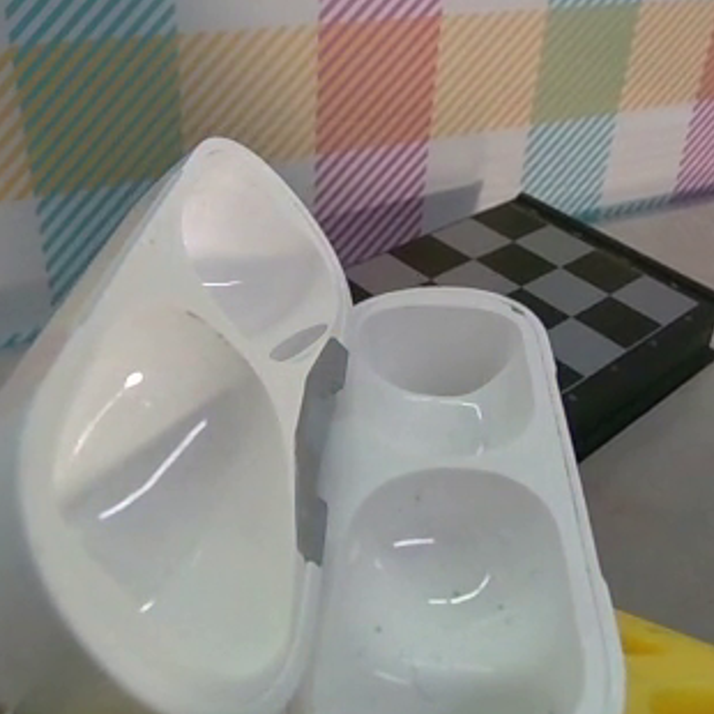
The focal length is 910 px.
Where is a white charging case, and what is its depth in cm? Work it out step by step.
Pixel: (249, 500)
Edge pixels: (18, 368), (620, 712)
Span in pixels = sqrt((620 - 18)**2 + (712 - 368)**2) = 693 px
Physical span ~ 4.2 cm
Distance from the camera = focal length * physical span / span in pixels = 910 * 4.2 / 693 = 5.5 cm
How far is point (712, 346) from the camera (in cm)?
60.4
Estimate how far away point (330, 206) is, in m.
0.628
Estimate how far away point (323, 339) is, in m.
0.082
